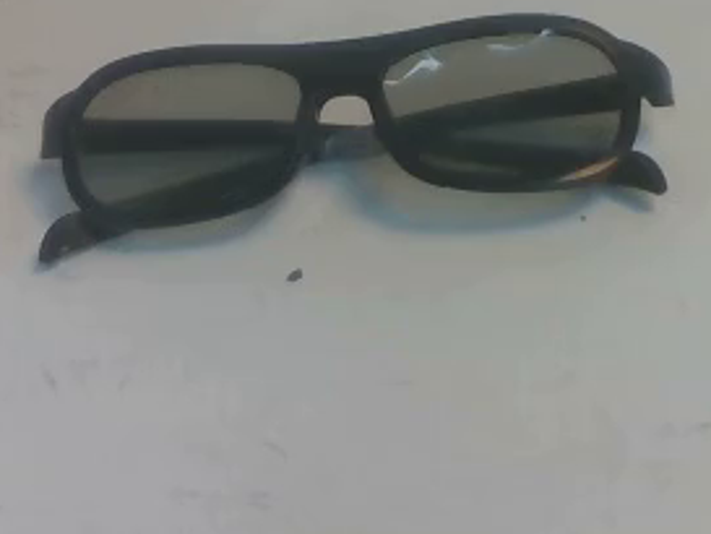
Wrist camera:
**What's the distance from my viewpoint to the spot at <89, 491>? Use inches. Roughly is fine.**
Somewhere near 13 in.

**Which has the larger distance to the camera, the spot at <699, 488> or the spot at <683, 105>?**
The spot at <683, 105>, by depth.

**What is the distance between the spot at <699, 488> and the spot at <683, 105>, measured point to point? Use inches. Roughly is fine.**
Roughly 5 in.

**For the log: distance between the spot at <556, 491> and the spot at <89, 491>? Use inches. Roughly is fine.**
About 4 in, straight-line.

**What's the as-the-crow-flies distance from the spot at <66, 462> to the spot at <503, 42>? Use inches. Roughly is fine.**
Straight line: 6 in.

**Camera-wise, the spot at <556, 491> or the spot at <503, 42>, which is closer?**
The closer one is the spot at <556, 491>.

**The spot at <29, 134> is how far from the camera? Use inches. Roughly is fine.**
Maybe 17 in.

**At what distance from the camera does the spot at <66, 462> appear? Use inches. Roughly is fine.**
Maybe 13 in.

